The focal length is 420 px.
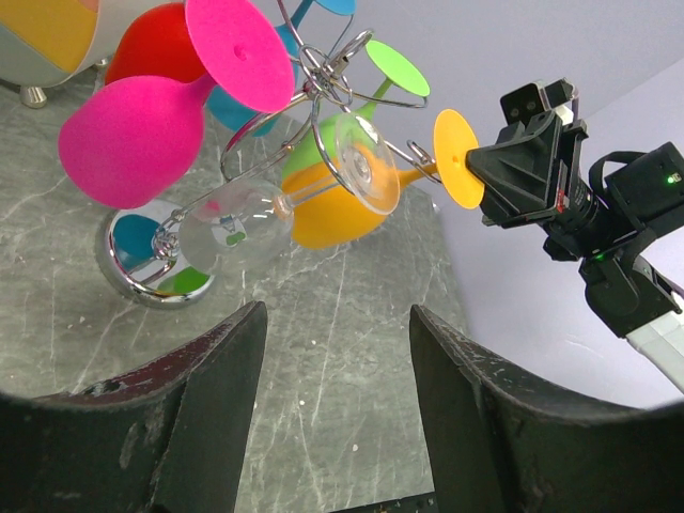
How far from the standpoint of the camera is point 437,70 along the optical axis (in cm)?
79.4

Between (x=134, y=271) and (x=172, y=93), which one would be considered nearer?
(x=172, y=93)

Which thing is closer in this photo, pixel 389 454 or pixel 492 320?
pixel 389 454

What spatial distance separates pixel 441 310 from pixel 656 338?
540mm

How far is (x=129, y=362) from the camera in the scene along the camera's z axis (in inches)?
17.22

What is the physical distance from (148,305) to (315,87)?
319 millimetres

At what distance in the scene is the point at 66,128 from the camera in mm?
286

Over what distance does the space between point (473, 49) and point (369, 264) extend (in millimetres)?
442

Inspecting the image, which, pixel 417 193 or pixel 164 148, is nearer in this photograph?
pixel 164 148

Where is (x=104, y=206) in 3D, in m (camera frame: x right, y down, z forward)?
(-0.282, -0.062, 0.494)

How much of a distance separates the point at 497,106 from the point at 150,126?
80.8 cm

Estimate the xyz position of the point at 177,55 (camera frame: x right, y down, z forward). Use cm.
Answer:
(-12.5, -15.6, 31.6)

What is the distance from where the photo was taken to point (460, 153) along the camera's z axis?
1.025 ft

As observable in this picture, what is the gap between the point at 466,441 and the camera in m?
0.09

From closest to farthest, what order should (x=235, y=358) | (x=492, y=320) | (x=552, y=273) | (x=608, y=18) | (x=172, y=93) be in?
1. (x=235, y=358)
2. (x=172, y=93)
3. (x=608, y=18)
4. (x=552, y=273)
5. (x=492, y=320)

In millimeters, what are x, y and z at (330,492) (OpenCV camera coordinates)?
(-13, 298, 530)

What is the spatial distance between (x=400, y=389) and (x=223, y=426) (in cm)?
64.5

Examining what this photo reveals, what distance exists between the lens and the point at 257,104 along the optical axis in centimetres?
23.0

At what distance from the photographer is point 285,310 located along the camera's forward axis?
0.62 metres

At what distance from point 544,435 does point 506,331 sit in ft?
3.18

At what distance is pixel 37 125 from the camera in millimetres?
484

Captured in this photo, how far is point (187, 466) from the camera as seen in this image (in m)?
0.08

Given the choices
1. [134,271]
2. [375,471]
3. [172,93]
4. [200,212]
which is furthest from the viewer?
[375,471]
